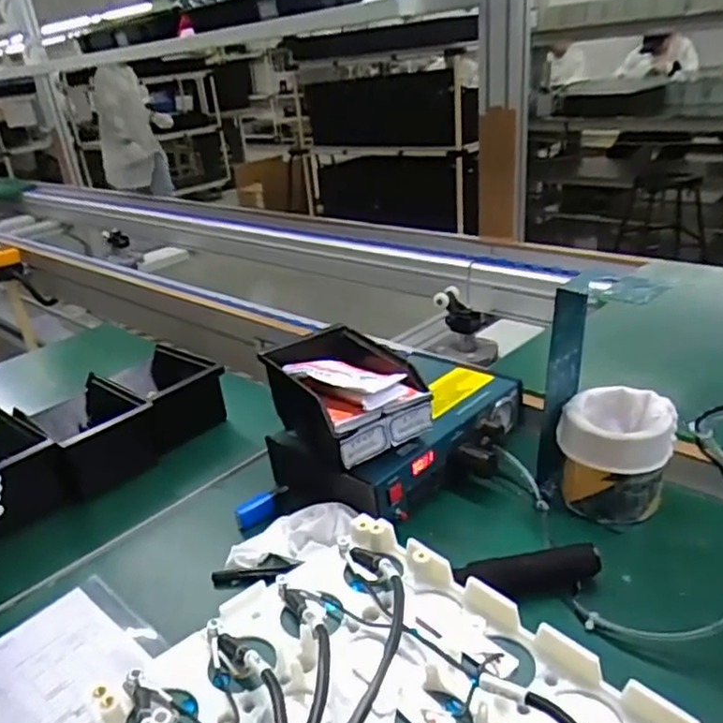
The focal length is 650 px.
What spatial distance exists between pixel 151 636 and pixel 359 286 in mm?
1056

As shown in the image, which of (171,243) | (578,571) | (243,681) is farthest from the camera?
(171,243)

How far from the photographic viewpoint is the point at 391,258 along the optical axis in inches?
53.33

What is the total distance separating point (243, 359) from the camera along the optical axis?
109.8 cm

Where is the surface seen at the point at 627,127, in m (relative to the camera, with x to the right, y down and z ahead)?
(0.964, -0.841, 2.424)

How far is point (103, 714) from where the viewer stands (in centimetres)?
27.1

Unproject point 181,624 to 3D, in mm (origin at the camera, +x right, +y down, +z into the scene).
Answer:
(-149, 218, 523)

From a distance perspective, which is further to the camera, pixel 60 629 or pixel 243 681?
pixel 60 629

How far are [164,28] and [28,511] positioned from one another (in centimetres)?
116.0

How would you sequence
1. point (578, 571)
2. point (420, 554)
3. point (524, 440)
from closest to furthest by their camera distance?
point (420, 554), point (578, 571), point (524, 440)

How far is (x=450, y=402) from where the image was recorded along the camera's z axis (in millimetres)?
691

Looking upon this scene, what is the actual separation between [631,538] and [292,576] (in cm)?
34.5

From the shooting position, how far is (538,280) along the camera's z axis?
1.127 metres

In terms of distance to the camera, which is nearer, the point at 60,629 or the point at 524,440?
the point at 60,629

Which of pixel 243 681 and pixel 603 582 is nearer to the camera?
pixel 243 681

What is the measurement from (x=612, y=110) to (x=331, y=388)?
6.910 ft

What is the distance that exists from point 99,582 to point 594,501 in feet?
1.480

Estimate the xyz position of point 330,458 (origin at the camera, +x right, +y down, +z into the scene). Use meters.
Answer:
(-0.030, 0.092, 0.606)

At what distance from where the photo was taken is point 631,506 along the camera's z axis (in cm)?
57.2

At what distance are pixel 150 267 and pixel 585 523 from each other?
1.653 m

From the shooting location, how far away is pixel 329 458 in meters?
0.607

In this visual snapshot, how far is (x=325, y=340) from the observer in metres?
0.715

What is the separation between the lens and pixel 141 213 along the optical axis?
196.5 centimetres
